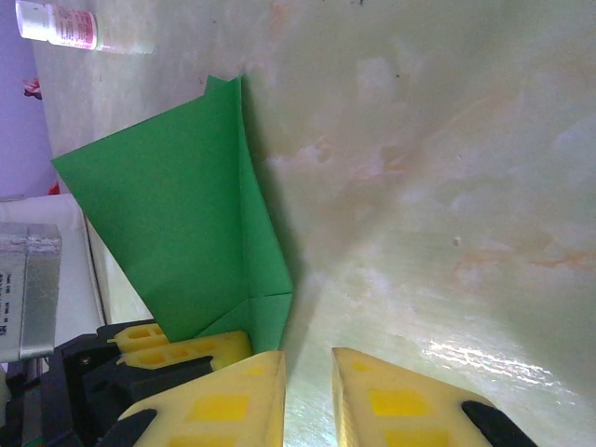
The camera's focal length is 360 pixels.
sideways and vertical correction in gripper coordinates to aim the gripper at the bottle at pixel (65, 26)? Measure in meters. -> To center the bottle at pixel (65, 26) on the tool axis, the gripper moves 0.191m to the left and 0.096m up.
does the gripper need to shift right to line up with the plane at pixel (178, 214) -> No.
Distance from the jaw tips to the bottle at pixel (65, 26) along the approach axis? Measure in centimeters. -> 26.0cm along the approach axis.
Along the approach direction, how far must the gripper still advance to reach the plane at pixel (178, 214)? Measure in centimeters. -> 7.6cm or so.
